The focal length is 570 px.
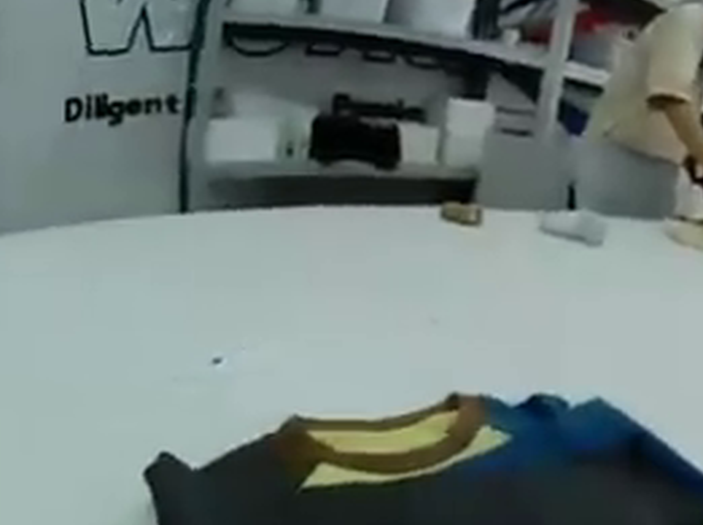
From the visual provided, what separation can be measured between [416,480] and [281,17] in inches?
75.37

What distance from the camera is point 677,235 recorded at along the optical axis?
48.32 inches

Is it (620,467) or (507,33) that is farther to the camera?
(507,33)

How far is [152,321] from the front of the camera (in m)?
0.542

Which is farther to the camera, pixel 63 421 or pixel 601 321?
pixel 601 321

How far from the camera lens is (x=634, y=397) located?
0.432m

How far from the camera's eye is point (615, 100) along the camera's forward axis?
149.7 cm

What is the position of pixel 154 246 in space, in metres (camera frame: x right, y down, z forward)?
(-0.288, -0.034, 0.802)

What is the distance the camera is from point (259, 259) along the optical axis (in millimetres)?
755

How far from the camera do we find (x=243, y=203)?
257.5 cm

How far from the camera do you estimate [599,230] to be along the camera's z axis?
101.7cm

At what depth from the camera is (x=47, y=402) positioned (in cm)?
38.9

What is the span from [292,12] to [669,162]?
142.4 centimetres

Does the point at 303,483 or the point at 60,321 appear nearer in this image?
the point at 303,483

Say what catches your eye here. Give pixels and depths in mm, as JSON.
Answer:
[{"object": "person", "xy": [672, 68], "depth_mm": 1314}, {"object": "big white table", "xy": [39, 391], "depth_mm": 404}, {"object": "garment", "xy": [416, 520], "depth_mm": 279}]

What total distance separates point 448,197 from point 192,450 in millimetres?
2688

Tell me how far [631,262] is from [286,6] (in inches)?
64.20

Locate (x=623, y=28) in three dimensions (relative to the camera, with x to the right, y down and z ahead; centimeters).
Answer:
(151.1, -151.3, 301.0)
